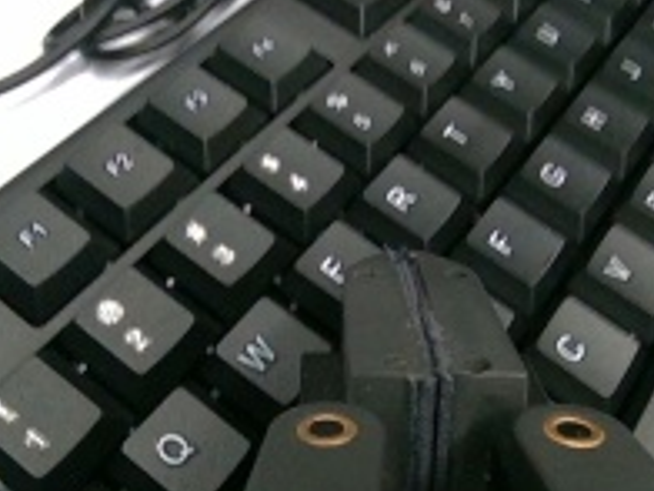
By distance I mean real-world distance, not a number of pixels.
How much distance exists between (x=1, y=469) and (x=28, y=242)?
0.114 ft

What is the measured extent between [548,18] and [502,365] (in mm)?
108

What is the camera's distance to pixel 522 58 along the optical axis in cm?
15.2

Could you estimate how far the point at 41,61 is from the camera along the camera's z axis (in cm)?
14.9

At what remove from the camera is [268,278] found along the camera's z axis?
0.118 meters

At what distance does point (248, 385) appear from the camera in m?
0.106

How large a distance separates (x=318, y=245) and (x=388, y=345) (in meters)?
0.043

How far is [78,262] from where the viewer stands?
11.4 cm

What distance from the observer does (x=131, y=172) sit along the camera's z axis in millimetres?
122

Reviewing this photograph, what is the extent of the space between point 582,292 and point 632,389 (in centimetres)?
1.8

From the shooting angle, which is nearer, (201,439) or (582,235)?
(201,439)

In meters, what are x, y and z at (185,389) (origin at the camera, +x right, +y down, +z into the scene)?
(-0.021, 0.021, 0.106)

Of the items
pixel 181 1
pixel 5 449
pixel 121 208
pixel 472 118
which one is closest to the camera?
pixel 5 449

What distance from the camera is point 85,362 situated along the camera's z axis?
0.108m

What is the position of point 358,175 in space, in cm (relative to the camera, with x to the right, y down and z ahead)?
(0.6, -1.3, 13.3)

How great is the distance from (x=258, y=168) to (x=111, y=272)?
3.0 cm

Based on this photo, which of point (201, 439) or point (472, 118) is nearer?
point (201, 439)

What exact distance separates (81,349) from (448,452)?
2.36 inches

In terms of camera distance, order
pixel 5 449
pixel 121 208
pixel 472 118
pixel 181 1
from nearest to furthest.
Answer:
pixel 5 449, pixel 121 208, pixel 472 118, pixel 181 1

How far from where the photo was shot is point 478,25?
153 millimetres

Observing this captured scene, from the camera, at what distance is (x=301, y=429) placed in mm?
66

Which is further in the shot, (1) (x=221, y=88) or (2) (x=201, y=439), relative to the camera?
(1) (x=221, y=88)

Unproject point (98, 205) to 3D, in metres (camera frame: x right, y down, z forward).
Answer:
(-0.038, -0.007, 0.120)
